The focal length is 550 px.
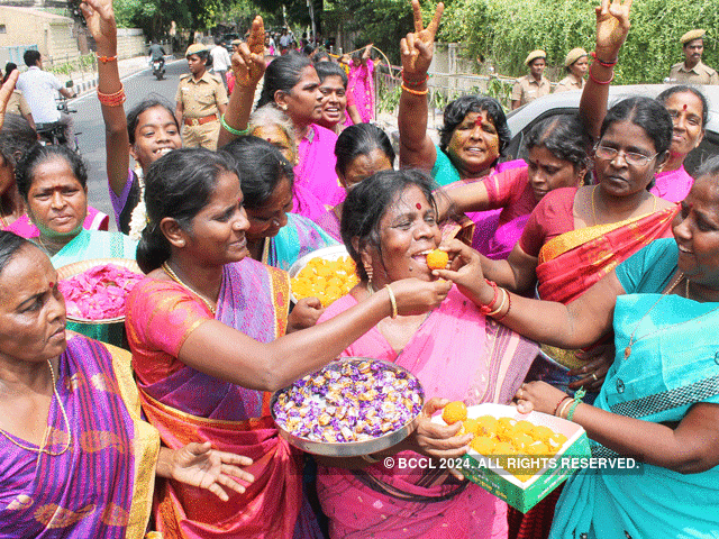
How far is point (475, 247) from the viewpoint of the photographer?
3.61 metres

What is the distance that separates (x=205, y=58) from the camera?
9938mm

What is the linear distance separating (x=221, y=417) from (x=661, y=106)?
7.58 ft

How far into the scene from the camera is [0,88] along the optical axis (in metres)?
3.17

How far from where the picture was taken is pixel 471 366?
7.09ft

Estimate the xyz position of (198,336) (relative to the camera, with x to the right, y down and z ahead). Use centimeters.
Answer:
(-50, 21, 171)

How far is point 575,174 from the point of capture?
3125 mm

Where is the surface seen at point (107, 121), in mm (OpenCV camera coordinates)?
(-1462, -856, 3193)

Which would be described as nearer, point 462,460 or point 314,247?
point 462,460

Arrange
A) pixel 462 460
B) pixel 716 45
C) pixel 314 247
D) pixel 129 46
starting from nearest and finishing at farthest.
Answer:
pixel 462 460, pixel 314 247, pixel 716 45, pixel 129 46

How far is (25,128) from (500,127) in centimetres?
312

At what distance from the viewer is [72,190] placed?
2738mm

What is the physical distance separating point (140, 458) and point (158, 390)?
24 centimetres

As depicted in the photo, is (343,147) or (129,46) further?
(129,46)

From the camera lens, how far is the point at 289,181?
2.86 metres

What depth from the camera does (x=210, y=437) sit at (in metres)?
1.99

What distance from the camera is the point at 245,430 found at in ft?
6.77

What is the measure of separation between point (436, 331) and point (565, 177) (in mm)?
1453

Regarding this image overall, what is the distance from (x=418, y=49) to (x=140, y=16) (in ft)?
205

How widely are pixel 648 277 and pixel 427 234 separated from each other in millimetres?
829

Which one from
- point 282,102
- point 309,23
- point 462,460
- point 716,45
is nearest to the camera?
point 462,460

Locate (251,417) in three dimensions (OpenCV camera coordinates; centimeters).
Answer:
(-41, 56, 209)
